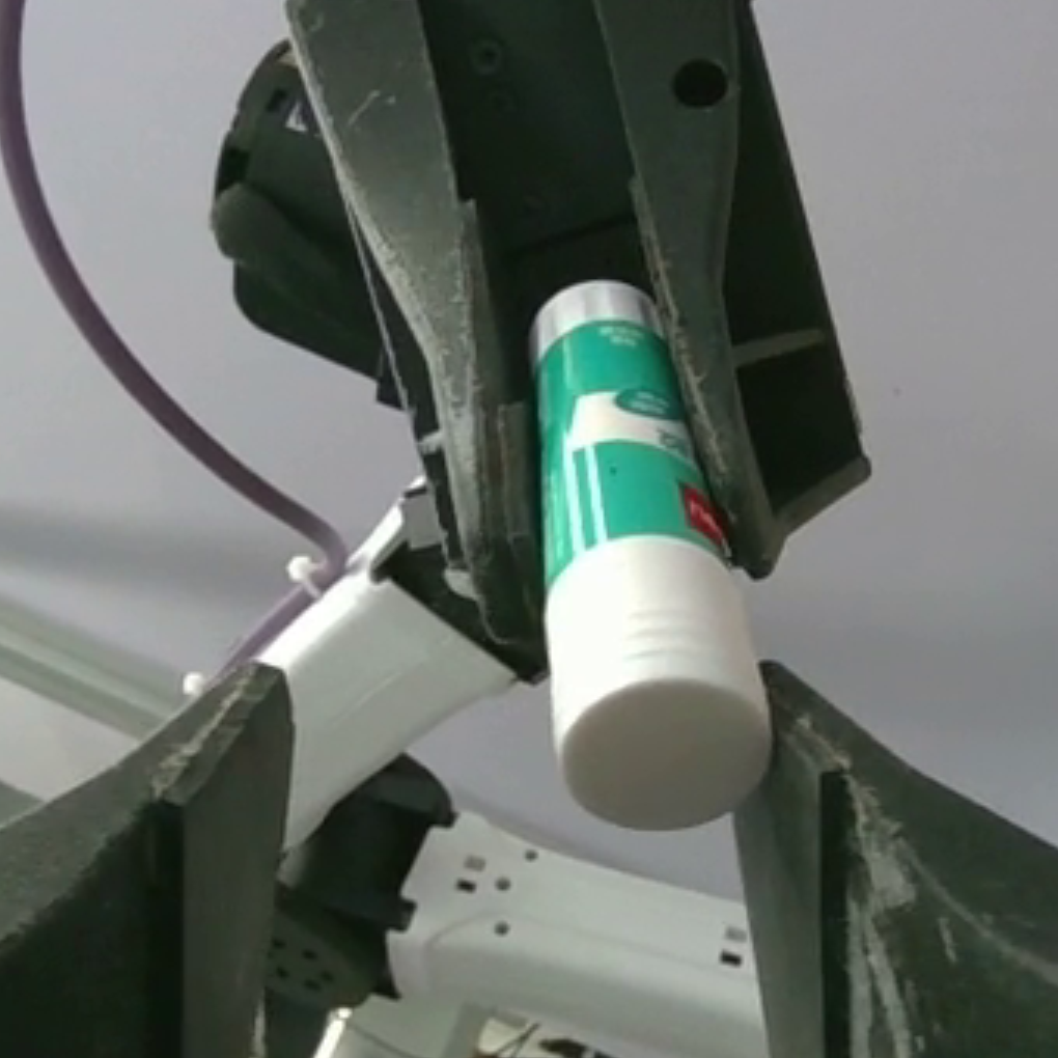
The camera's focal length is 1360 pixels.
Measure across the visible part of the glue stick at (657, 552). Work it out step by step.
Real size ≈ 1.8 cm
Endpoints: (545, 562), (725, 547)
Size in the image = √((725 − 545)² + (562 − 547)²) = 181 px
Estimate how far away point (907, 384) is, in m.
0.686
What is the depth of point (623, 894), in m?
0.527
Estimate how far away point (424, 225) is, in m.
0.191
